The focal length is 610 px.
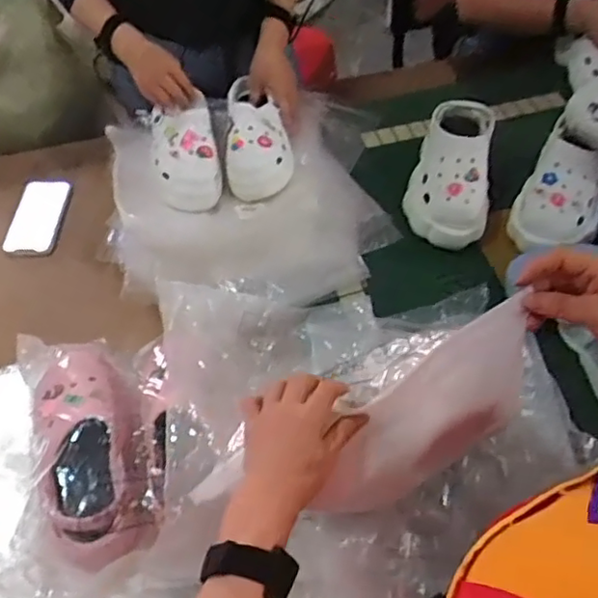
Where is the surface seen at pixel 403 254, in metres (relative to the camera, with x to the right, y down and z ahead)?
(0.168, -0.072, 0.984)

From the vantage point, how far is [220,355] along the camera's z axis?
0.82m

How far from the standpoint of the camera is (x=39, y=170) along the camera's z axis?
1.15m

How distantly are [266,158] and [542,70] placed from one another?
77.0 centimetres

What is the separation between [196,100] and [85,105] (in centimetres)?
32.9

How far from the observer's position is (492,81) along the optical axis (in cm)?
139.2

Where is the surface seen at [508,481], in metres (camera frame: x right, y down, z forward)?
(0.261, 0.227, 0.761)

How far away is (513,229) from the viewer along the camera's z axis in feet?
3.16

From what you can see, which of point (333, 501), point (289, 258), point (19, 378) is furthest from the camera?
point (289, 258)

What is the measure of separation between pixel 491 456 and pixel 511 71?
954 millimetres

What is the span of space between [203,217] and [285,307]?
22.0 centimetres

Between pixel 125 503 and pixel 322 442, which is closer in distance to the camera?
pixel 322 442

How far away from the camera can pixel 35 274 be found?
3.301ft

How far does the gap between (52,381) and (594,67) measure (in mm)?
1093

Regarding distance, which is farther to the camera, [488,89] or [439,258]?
[488,89]

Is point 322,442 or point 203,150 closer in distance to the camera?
point 322,442

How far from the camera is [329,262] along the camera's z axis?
948 millimetres

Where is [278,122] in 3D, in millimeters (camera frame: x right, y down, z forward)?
(-36, -309, 1069)

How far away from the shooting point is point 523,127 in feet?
3.91

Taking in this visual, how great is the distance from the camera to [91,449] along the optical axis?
2.208 feet

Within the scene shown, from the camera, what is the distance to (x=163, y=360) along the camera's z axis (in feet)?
2.52

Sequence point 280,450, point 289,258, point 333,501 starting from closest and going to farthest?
point 280,450, point 333,501, point 289,258

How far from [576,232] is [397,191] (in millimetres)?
283
